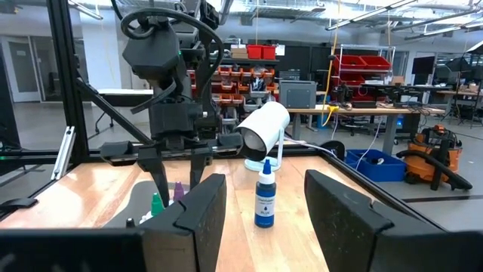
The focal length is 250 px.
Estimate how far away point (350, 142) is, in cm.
333.0
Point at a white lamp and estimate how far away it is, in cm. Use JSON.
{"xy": [262, 128], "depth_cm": 57.5}
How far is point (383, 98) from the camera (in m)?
3.20
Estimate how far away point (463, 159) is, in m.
2.92
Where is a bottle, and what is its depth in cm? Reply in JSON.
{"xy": [266, 191], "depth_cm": 38.7}
